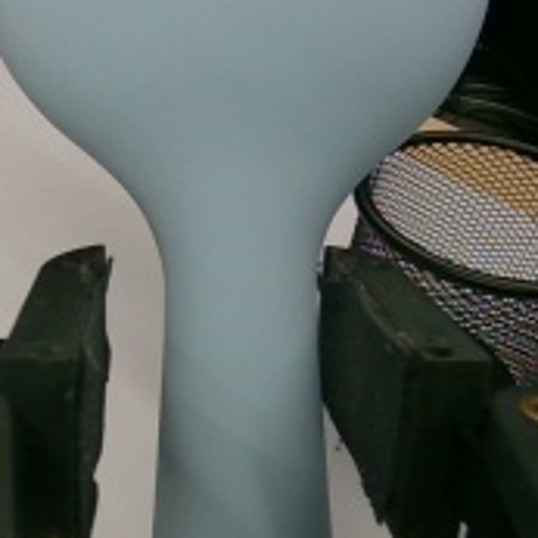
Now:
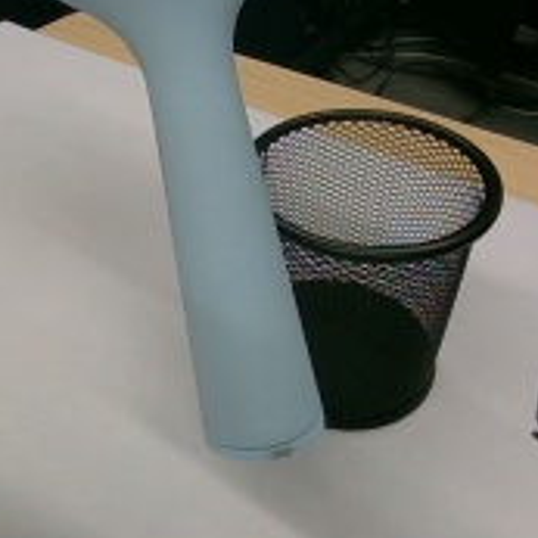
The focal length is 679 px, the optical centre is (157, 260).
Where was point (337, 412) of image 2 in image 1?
hidden
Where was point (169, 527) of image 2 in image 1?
out of view
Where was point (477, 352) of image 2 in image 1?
out of view
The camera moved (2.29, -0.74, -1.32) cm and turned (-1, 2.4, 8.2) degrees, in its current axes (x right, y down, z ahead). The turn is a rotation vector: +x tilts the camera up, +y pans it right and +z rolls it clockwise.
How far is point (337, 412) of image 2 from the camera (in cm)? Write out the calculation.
Match in image 1: hidden, so can't triangulate
Estimated depth ≈ 26.9 cm
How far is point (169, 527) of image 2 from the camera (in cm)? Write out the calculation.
Match in image 1: out of view, so can't triangulate
Estimated depth ≈ 24.8 cm
